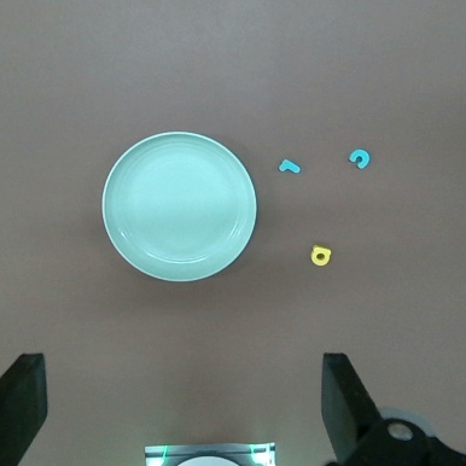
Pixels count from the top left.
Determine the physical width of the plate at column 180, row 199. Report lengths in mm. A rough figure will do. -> Roughly 197 mm
